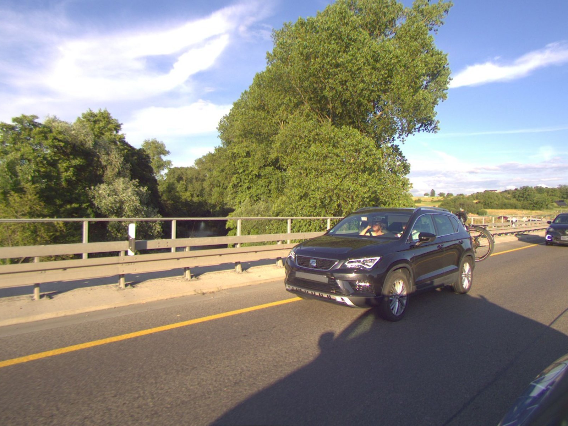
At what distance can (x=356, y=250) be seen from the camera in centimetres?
508

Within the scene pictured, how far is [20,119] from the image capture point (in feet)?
117

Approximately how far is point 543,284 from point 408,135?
88.9ft

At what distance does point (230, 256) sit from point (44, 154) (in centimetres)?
3908

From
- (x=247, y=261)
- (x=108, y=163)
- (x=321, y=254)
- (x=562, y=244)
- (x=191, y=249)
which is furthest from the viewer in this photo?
(x=108, y=163)

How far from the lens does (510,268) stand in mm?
9972

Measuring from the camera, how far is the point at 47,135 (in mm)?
36093

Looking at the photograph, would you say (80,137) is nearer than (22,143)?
No

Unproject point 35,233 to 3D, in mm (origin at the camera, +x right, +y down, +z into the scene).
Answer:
(-24557, 1977, 33259)

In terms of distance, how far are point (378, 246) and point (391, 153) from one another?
31.3 metres

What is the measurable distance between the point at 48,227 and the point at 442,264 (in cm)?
3601

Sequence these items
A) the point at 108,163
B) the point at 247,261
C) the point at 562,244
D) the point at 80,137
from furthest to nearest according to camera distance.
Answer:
the point at 108,163, the point at 80,137, the point at 562,244, the point at 247,261

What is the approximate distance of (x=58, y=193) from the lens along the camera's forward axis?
37248 millimetres

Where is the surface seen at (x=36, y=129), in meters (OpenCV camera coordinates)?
(-26.11, -8.50, 35.30)

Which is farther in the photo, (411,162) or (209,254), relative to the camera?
(411,162)

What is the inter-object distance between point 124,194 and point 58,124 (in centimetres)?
1117

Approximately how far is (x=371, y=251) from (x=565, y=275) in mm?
6903

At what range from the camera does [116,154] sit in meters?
42.9

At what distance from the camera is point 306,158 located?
33.7 m

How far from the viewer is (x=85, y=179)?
43068 millimetres

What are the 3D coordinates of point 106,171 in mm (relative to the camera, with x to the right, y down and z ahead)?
(-22333, -4974, 42817)

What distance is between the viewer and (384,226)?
23.0 feet

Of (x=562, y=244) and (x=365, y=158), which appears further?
(x=365, y=158)
